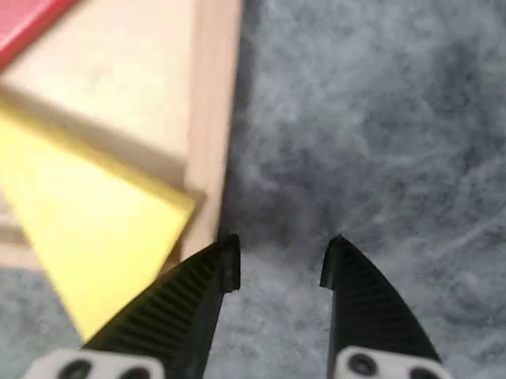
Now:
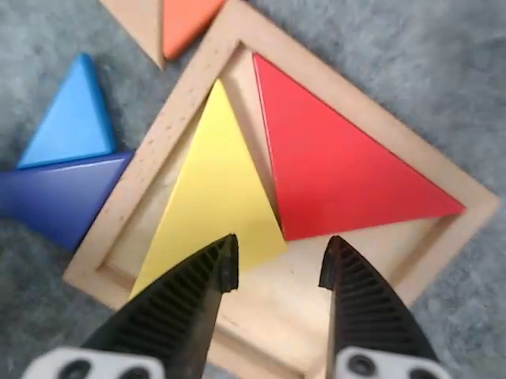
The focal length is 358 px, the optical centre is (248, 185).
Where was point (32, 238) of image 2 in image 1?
out of view
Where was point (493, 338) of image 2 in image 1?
[326, 146]
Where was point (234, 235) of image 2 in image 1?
moved
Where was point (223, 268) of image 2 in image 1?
on the gripper
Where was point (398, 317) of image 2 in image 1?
on the gripper
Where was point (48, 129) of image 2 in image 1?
out of view
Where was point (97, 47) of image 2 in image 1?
out of view
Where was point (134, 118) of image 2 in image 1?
out of view
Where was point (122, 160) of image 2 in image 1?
out of view
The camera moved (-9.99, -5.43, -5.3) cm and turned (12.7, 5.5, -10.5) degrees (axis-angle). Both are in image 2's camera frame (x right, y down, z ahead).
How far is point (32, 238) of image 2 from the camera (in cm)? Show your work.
In image 1: out of view, so can't triangulate
Depth by eye ≈ 15.9 cm
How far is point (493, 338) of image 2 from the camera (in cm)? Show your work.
In image 1: (326, 146)
Lens distortion: small
Corrected for the turn = (326, 146) rotated by (-12.7, -5.5, 10.5) degrees = (289, 237)
Parallax in x = 289 - 493 = -204 px
Pixels from centre = 289 - 248 = 41 px
Depth = (focal length * move right - pixels from centre * move ahead) / parallax = (358 * (-9.99) - 41 * (-5.3)) / (-204) = (-3576.42 - (-217.3)) / (-204) = -3359.12 / (-204) = 16.5 cm
